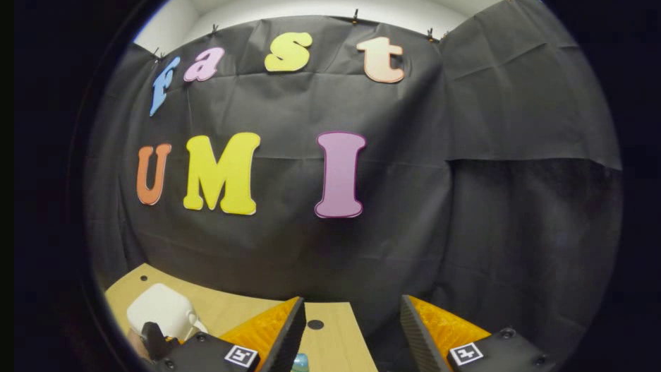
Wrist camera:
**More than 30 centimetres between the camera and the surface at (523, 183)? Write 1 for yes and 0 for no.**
1

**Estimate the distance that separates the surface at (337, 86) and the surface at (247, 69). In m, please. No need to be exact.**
Somewhere around 0.36 metres.

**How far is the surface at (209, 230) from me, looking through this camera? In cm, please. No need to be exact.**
Approximately 73 centimetres.

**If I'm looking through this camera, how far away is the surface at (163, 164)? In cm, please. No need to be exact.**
That's 74 centimetres.

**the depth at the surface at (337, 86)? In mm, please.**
Somewhere near 771 millimetres.

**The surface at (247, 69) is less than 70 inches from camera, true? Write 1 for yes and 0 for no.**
1

